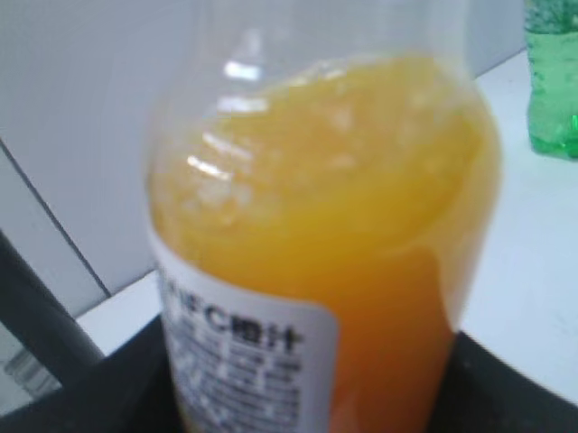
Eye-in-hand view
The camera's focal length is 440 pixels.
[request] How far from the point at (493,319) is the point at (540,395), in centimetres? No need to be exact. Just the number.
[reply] 18
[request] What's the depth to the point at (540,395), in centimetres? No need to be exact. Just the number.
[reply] 7
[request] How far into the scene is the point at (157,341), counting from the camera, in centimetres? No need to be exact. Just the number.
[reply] 9
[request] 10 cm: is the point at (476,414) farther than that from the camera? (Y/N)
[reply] N
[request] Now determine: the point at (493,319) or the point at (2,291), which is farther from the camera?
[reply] point at (493,319)
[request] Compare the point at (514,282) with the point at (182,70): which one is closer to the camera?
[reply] point at (514,282)
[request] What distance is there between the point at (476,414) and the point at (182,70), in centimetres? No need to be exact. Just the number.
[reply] 32
